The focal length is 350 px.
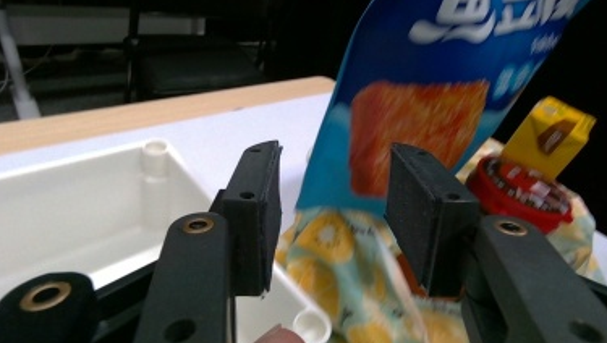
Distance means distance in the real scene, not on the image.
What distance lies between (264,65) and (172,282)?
1.253 meters

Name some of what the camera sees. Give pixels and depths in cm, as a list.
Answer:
- yellow packet [551,135]: 24.7 cm

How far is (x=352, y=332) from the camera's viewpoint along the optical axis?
0.211 meters

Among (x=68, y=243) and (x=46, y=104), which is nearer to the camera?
(x=68, y=243)

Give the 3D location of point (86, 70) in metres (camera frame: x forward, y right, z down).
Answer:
(1.777, -1.089, -0.508)

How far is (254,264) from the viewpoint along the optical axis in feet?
0.258

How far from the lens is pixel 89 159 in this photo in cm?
24.0

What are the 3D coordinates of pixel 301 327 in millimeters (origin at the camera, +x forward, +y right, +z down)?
(175, -1, 78)

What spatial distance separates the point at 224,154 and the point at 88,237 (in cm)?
17.2

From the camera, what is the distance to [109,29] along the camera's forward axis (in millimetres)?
1492

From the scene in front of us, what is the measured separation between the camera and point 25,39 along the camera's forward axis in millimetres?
1331

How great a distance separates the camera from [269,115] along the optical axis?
501 millimetres

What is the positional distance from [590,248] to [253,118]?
39.0 centimetres

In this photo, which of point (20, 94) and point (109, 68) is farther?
point (109, 68)

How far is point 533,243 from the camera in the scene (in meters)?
0.063

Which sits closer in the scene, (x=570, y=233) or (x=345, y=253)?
(x=345, y=253)

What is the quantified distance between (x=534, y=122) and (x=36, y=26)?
166.6 cm

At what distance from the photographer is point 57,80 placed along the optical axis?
5.409 feet
